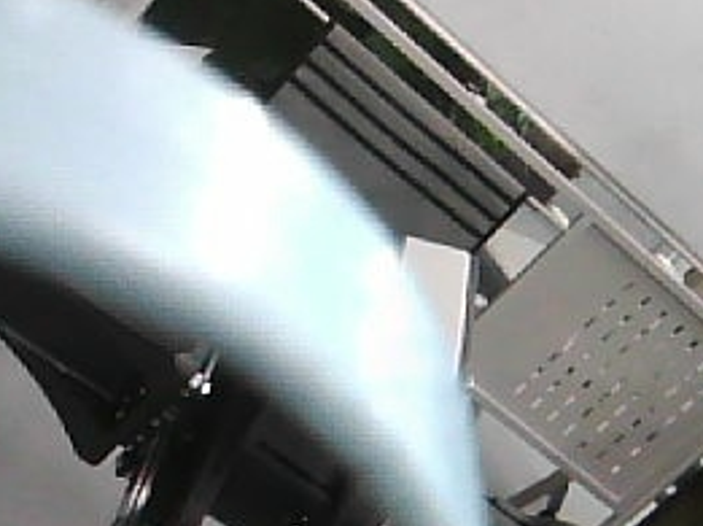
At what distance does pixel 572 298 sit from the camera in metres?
2.162

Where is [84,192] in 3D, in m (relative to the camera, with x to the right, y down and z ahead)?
(-0.013, -0.003, 0.070)

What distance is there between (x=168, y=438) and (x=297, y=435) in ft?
0.127

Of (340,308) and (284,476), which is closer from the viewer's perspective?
(340,308)

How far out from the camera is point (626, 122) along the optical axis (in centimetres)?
203.9

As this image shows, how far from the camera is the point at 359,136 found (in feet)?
6.758

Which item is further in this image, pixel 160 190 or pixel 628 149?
pixel 628 149

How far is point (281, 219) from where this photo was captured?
8.0cm

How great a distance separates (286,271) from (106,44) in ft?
0.052

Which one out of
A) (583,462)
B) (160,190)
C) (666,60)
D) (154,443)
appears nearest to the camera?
(160,190)

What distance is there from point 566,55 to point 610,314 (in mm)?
441

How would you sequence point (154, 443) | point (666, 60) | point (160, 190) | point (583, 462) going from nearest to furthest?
point (160, 190) < point (154, 443) < point (666, 60) < point (583, 462)

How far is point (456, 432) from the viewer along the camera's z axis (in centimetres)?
9.3

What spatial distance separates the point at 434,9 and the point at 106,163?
6.412 ft

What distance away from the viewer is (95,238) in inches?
2.73

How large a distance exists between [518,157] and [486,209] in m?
0.096

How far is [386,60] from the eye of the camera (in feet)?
6.855

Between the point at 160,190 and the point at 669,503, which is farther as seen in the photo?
the point at 669,503

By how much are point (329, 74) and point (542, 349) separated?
22.79 inches

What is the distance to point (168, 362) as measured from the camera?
415 millimetres

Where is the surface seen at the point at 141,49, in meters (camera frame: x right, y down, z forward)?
(-0.012, -0.012, 0.080)

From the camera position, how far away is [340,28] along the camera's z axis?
6.606 feet

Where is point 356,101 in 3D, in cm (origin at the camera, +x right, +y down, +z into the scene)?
(0.9, -24.2, 203.9)
